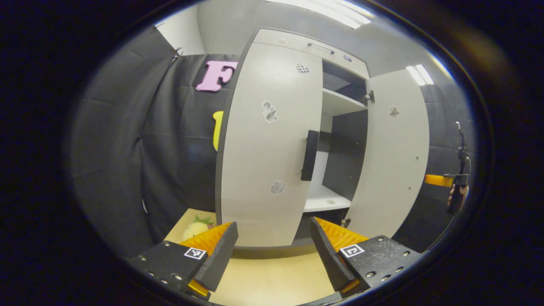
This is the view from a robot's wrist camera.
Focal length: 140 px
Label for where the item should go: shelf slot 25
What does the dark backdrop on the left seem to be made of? Fabric, by the look of it
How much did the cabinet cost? Can't tell from the photo
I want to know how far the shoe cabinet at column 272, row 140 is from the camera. 358 mm
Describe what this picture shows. A fisheye view from a gripper shows a pale cabinet with one door open, standing in front of dark fabric, with the two gripper fingers at the bottom.
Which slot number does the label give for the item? The label says the item goes in shelf slot 25.
